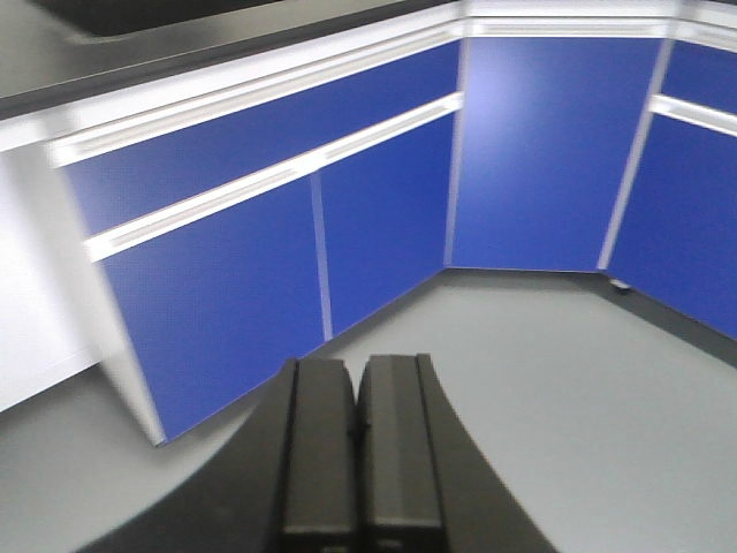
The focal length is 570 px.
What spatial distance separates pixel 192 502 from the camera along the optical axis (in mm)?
73

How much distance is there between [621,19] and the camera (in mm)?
1059

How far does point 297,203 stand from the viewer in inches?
38.91

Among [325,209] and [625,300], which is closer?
[325,209]

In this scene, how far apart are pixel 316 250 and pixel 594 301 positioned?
75.1cm

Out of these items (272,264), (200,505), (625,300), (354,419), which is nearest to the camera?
(200,505)

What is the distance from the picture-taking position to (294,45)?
0.83 m

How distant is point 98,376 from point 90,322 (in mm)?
245

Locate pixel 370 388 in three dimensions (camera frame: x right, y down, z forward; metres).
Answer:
(0.002, 0.025, 0.105)

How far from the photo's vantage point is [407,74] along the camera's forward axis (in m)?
1.04

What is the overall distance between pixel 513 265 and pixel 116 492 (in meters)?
0.99

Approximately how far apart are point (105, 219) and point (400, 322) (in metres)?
0.78

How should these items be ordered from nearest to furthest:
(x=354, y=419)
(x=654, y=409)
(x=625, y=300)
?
(x=354, y=419), (x=654, y=409), (x=625, y=300)

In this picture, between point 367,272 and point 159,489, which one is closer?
point 159,489

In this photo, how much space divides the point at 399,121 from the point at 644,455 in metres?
0.77

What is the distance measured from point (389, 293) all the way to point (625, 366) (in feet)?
1.74

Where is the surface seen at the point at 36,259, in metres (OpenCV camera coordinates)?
(-0.602, 0.013, 1.072)

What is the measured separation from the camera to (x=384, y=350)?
4.291 ft

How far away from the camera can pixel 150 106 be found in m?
0.73

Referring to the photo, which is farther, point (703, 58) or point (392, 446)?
point (703, 58)

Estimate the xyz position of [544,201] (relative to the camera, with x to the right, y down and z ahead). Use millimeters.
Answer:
(424, -118, 1302)

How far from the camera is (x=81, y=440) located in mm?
1122

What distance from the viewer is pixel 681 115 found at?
3.668 feet
